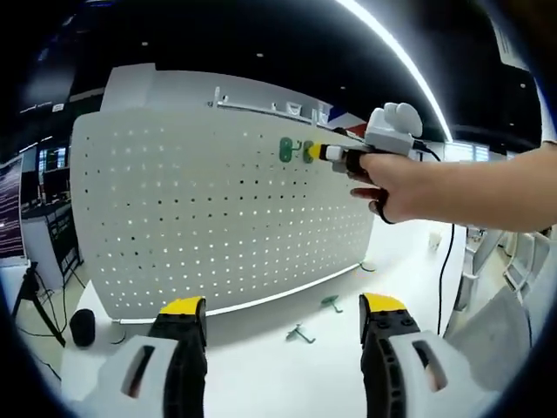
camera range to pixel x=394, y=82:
213.6 centimeters
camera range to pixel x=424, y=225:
109.2 centimeters
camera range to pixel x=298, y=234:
37.1 centimeters
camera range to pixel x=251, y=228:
31.3 centimeters
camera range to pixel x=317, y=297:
39.5 centimeters
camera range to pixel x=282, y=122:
29.0 centimeters
